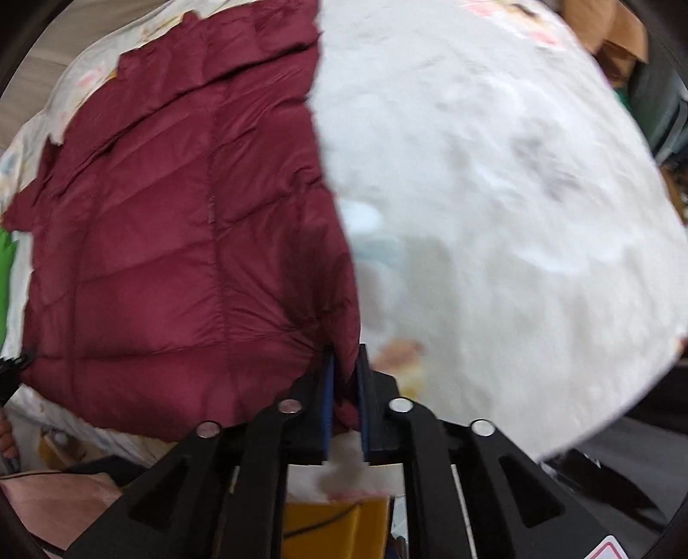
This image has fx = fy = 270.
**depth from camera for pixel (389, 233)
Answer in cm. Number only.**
14.2

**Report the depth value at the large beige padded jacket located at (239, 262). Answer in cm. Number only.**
large beige padded jacket not visible

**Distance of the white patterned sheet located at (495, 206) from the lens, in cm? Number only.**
13.7

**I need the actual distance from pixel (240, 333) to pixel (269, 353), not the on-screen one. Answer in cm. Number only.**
2.1

